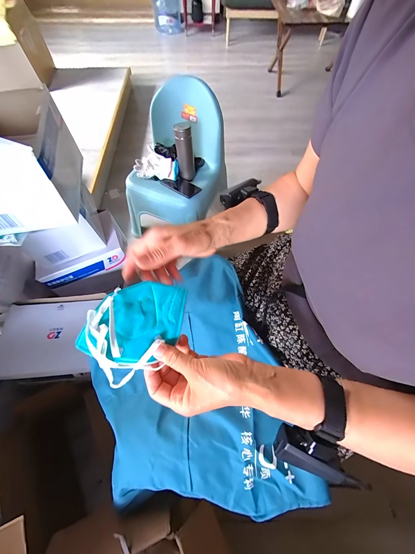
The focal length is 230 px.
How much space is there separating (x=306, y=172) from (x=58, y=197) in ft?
1.51

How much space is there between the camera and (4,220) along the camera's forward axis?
0.48 meters

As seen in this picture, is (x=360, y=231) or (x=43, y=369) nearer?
(x=360, y=231)

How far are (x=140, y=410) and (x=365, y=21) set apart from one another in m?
0.54

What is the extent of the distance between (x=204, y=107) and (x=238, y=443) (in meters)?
1.02

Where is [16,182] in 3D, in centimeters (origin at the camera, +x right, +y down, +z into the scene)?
(-34.3, -17.0, 42.0)

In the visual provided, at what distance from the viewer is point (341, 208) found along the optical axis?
8.93 inches

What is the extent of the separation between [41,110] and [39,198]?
16.7 centimetres

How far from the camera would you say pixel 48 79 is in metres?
1.54

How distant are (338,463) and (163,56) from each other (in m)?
2.82

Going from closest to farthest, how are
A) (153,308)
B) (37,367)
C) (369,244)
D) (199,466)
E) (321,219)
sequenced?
(369,244)
(321,219)
(153,308)
(199,466)
(37,367)

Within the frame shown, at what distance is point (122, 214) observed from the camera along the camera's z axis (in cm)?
125.9

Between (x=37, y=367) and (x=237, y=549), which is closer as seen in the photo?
(x=37, y=367)

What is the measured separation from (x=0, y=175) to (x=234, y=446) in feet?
1.93

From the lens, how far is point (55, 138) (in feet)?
1.62

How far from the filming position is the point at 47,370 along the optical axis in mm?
555

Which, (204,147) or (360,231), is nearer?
(360,231)

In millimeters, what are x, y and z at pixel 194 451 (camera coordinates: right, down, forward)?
(-20, 265, 355)

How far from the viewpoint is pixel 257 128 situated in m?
1.57

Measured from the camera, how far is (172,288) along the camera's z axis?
315 mm

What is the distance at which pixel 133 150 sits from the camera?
1597 mm

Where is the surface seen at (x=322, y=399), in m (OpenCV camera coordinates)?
(0.122, 0.131, 0.250)

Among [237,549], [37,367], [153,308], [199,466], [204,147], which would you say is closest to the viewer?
[153,308]
